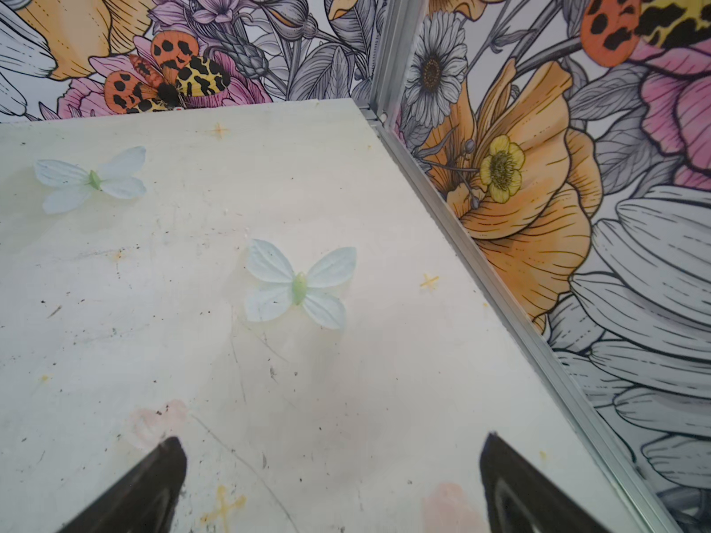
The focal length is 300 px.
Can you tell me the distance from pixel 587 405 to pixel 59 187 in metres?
0.547

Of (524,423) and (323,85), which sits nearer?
(524,423)

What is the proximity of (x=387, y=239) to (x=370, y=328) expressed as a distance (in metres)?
0.098

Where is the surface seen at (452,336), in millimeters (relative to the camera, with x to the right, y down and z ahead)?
(81, 57, 259)

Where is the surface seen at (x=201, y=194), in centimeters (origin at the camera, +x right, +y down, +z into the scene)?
(-16.0, -6.9, 30.0)

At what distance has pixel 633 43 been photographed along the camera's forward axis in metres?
0.231

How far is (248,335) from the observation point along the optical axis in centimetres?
22.7

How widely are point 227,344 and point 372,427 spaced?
12.1cm

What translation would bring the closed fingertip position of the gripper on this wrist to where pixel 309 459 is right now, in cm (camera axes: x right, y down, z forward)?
(-2.2, 6.4, 9.7)

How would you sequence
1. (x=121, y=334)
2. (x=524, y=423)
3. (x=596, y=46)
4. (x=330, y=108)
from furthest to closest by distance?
(x=330, y=108) → (x=596, y=46) → (x=524, y=423) → (x=121, y=334)

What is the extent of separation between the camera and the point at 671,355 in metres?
0.243

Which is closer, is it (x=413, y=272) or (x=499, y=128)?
(x=413, y=272)

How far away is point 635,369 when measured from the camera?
0.870 feet

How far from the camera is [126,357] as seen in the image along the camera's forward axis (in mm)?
201

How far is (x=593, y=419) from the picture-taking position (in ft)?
0.932

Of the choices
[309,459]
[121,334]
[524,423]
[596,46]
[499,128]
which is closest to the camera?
[309,459]

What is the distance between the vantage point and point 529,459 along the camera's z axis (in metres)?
0.216

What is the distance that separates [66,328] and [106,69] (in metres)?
0.300

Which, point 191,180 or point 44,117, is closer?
point 191,180

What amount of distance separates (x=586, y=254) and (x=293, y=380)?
27.3cm

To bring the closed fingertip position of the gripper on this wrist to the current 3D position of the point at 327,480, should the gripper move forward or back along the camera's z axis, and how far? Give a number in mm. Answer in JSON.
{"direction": "forward", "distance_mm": 93}

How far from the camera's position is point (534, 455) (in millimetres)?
218

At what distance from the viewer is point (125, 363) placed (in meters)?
0.199

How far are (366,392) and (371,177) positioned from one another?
0.760ft

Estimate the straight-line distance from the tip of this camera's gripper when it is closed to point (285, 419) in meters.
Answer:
0.123

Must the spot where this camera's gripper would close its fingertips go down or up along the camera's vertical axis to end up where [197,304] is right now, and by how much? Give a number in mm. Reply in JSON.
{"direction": "up", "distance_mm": 25}

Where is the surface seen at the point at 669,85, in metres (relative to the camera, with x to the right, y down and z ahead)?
(0.206, -0.111, 0.220)
